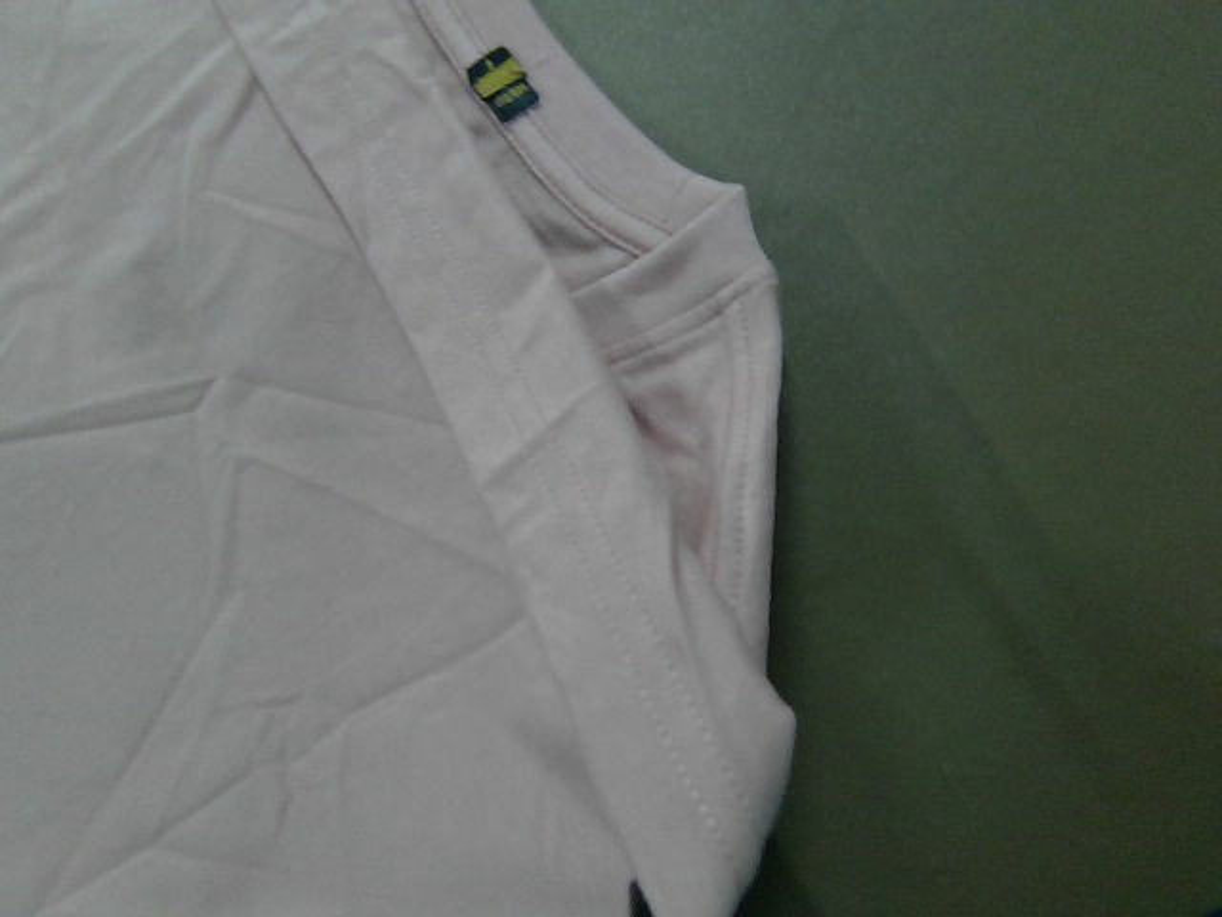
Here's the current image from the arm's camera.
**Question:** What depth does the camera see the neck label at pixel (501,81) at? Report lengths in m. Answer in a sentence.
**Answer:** Relative to the camera, the neck label at pixel (501,81) sits at a depth of 0.21 m.

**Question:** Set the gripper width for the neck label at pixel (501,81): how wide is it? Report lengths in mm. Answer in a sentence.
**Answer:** The real-world width of the neck label at pixel (501,81) is close to 13 mm.

